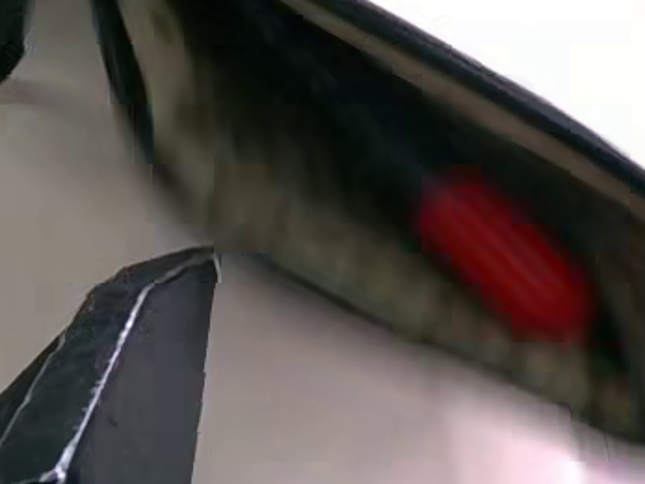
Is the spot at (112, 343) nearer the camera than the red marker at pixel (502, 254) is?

Yep.

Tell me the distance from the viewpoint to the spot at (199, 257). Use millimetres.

97

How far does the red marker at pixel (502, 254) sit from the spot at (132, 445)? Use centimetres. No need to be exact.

7

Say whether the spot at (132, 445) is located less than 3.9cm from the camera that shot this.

Nope.

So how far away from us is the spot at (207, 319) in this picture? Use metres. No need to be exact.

0.10

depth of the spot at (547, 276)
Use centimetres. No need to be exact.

12

